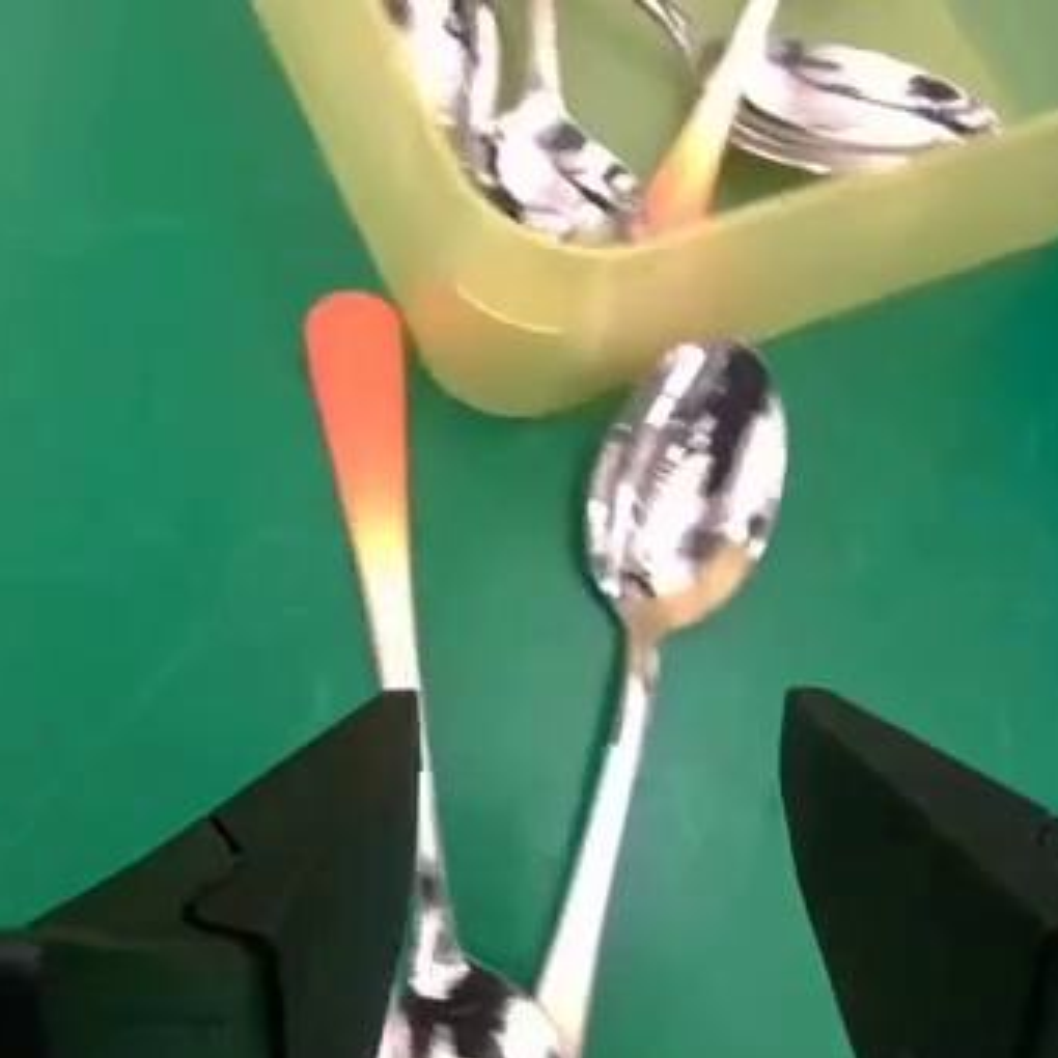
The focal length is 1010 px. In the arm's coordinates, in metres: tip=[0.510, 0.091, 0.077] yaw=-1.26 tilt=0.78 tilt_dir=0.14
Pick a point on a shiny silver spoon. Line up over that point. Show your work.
Shiny silver spoon: pixel (692, 452)
Where the gripper would land: (487, 833)
Gap right in the image ≈ 0.032 m
Gap up in the image ≈ 0.062 m
Image right, in the arm's axes = (cos(yaw), sin(yaw)) = (cos(-1.26), sin(-1.26)) = (0.306, -0.952)
Image up, in the arm's axes = (-sin(yaw), cos(yaw)) = (0.952, 0.306)
Move = gap right · image right + gap up · image up = 0.032 · (0.306, -0.952) + 0.062 · (0.952, 0.306) = (0.069, -0.011) m
New position = tip + move = (0.510, 0.091) + (0.069, -0.011) = (0.579, 0.080) m
Length of the move = √(0.069² + (-0.011)²) = 0.070 m
Already lined up (within 0.02 m)? 0.070 ≥ 0.02, so no
